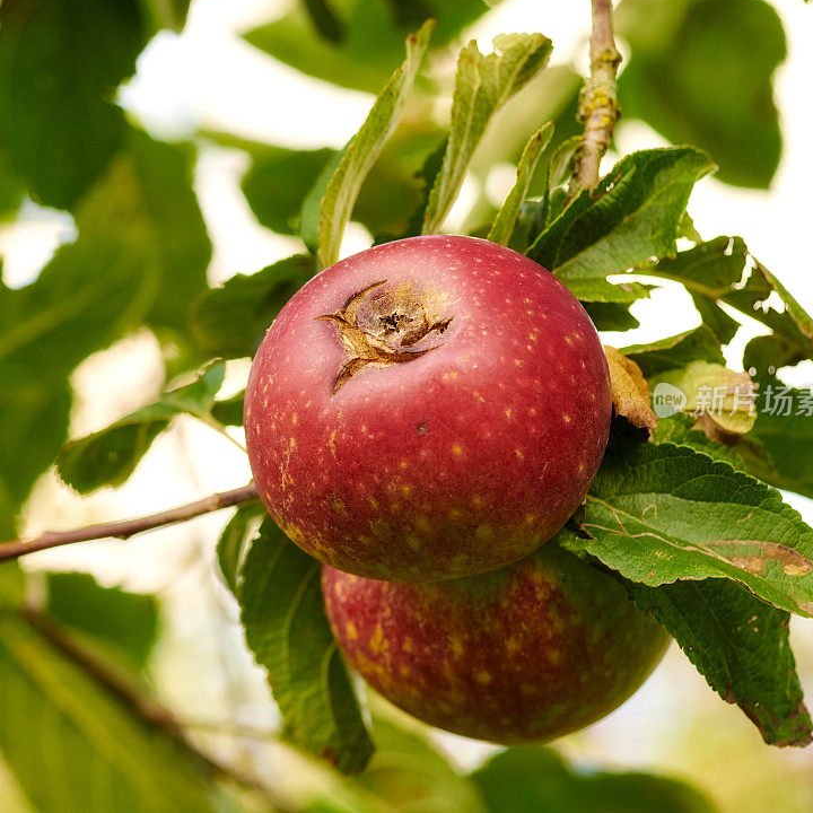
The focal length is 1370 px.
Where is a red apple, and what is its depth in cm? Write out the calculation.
Position in the image: (428, 409)
Opposite edges: (255, 480), (597, 341)
Apparent span = √((597 − 255)² + (480 − 341)²) = 369 px
Actual span ≈ 7.1 cm
Depth = focal length × actual span ÷ apparent span = 1370 × 7.1 ÷ 369 = 26.4 cm
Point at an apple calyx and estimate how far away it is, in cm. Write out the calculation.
Position in the image: (383, 329)
Opposite edges: (342, 347), (449, 316)
Apparent span = √((449 − 342)² + (347 − 316)²) = 111 px
Actual span ≈ 2.2 cm
Depth = focal length × actual span ÷ apparent span = 1370 × 2.2 ÷ 111 = 27.2 cm
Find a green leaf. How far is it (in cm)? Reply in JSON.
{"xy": [705, 529], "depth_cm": 27.2}
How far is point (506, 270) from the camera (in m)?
0.276
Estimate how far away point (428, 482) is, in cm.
25.6
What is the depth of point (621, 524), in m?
0.276
